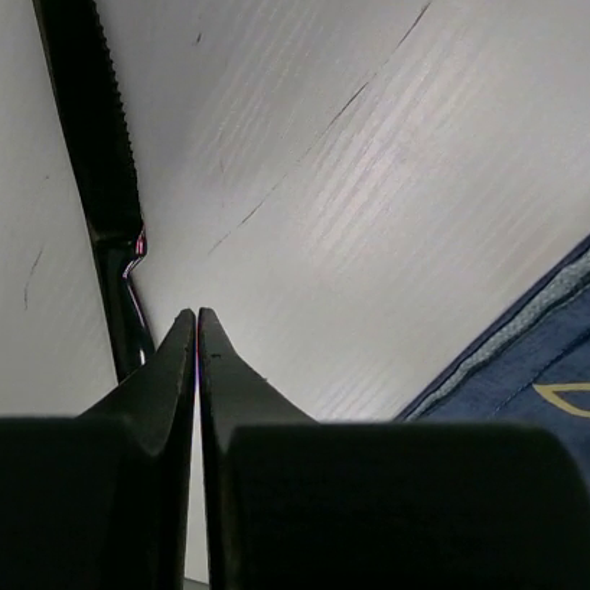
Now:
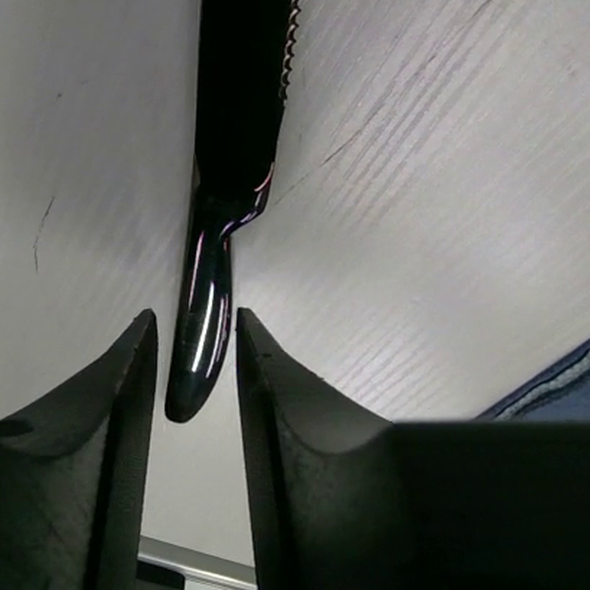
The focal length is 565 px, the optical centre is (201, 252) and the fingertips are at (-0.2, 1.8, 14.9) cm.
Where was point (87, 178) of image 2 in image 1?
[66, 237]
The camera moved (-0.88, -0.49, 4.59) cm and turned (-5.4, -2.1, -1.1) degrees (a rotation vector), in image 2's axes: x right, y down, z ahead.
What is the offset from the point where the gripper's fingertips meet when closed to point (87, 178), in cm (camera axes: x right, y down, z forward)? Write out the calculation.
Same point in image 1: (66, 237)
Lens distortion: small
Corrected for the turn = (66, 237) rotated by (5.4, 2.1, 1.1) degrees = (88, 181)
Parallax in y = 181 - 178 = 3 px, too small to triangulate
Depth ≈ 14.3 cm
Right of the camera = (x - centre x) * depth / focal length = (87 - 201) * 14.3 / 565 = -2.9 cm
Down from the camera = (y - centre y) * depth / focal length = (178 - 252) * 14.3 / 565 = -1.9 cm
Offset = (right, down, depth) - fingertips = (-2.9, -1.9, 14.3) - (-0.2, 1.8, 14.9) = (-2.7, -3.7, -0.6) cm
If I closed now, would that point be between the fingertips? no
